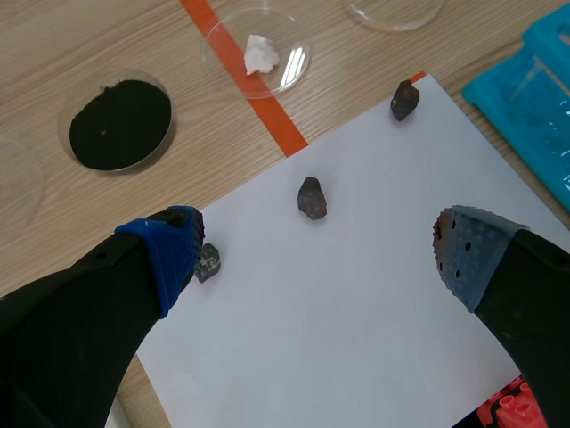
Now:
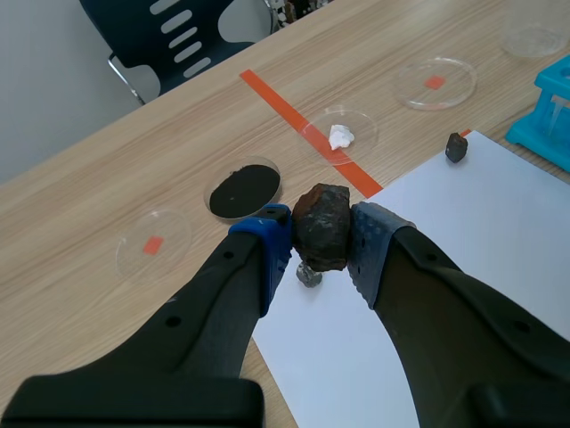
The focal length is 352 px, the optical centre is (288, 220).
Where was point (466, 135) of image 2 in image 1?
[418, 81]
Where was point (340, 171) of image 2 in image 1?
[256, 109]
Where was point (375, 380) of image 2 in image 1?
[272, 395]
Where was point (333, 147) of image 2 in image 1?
[249, 71]
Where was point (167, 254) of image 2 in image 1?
[9, 211]
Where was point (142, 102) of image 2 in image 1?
out of view
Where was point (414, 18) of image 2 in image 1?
out of view
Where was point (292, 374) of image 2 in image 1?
[178, 387]
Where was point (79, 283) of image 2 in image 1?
out of view
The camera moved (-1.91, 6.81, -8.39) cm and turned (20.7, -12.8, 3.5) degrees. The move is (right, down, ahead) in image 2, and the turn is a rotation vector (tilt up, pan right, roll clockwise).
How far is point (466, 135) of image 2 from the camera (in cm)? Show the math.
In image 1: (418, 81)
Lens distortion: small
Without the rotation = (418, 81) rotated by (-20.7, 12.8, -3.5) degrees = (497, 198)
Parallax in y = 198 - 135 = 63 px
Pixels from centre = 198 - 220 = -22 px
Depth = (focal length × move down - pixels from centre × move ahead) / parallax = (352 × 6.81 - (-22) × (-8.39)) / 63 = (2397.12 - 184.58) / 63 = 2212.54 / 63 = 35.1 cm
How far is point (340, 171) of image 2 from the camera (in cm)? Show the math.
In image 1: (256, 109)
Lens distortion: small
Without the rotation = (256, 109) rotated by (-20.7, 12.8, -3.5) degrees = (333, 240)
Parallax in y = 240 - 171 = 69 px
Pixels from centre = 240 - 220 = 20 px
Depth = (focal length × move down - pixels from centre × move ahead) / parallax = (352 × 6.81 - 20 × (-8.39)) / 69 = (2397.12 - (-167.8)) / 69 = 2564.92 / 69 = 37.2 cm
